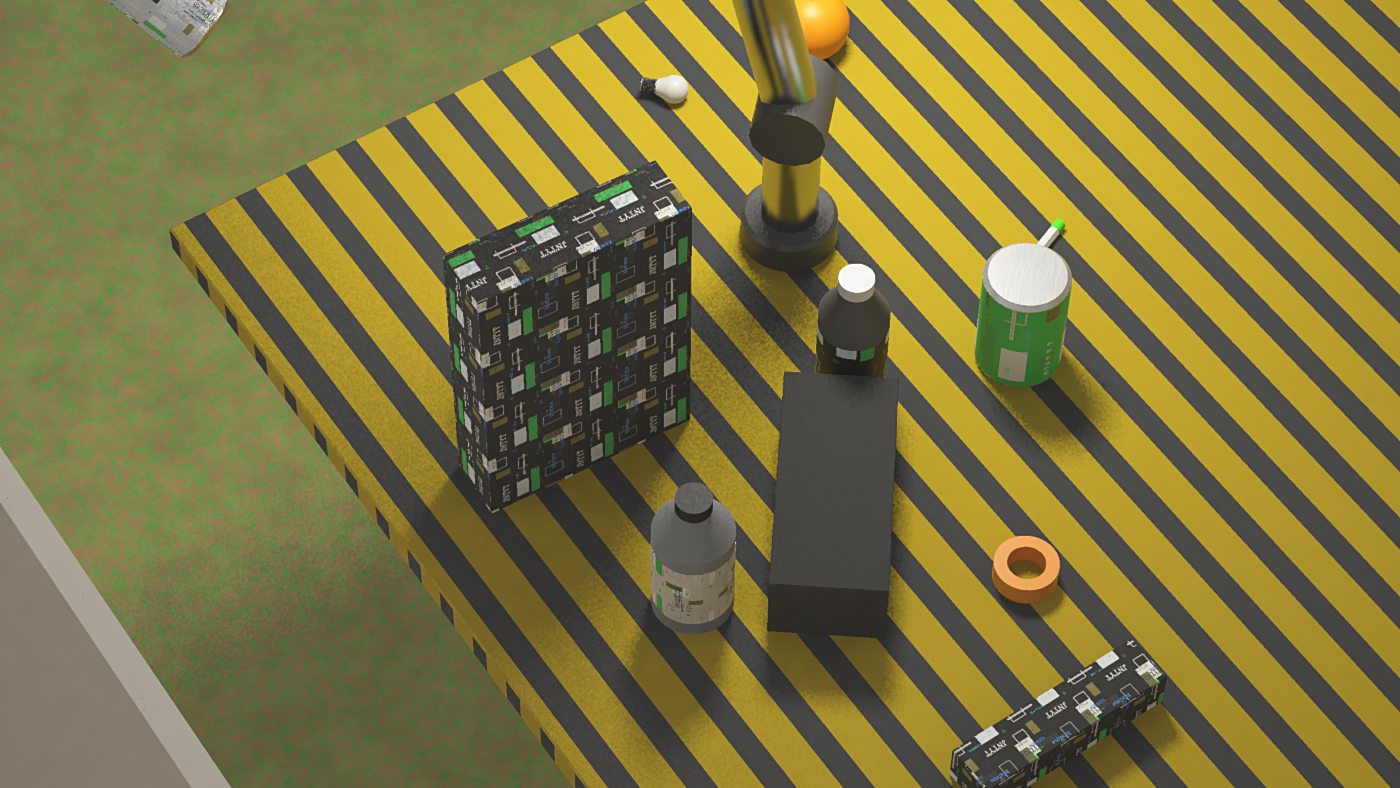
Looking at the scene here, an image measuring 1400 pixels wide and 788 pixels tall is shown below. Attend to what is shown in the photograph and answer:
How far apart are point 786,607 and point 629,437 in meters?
0.223

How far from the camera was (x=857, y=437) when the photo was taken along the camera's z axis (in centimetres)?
292.6

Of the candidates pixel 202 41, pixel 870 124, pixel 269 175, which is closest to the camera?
pixel 202 41

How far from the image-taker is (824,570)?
2.847m

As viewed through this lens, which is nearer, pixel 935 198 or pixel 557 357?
pixel 557 357

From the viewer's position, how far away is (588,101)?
323.5 cm

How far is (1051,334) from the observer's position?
2.993 meters

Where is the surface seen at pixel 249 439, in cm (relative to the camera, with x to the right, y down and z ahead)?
(-50.0, 5.0, 399.2)

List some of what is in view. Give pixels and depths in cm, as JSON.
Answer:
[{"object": "bulb", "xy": [666, 88], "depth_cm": 321.7}]

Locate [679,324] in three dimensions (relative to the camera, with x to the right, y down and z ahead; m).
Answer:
(-0.017, -0.056, 2.908)

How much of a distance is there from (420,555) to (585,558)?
0.442 ft

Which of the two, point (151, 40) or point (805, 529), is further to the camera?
point (151, 40)

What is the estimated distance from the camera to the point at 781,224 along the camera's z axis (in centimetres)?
309.1

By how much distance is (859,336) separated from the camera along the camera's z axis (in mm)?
2945

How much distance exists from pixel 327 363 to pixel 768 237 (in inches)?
15.46

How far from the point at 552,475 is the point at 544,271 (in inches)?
10.39

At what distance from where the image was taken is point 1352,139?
3.215 metres

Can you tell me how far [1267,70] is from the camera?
326.4 centimetres
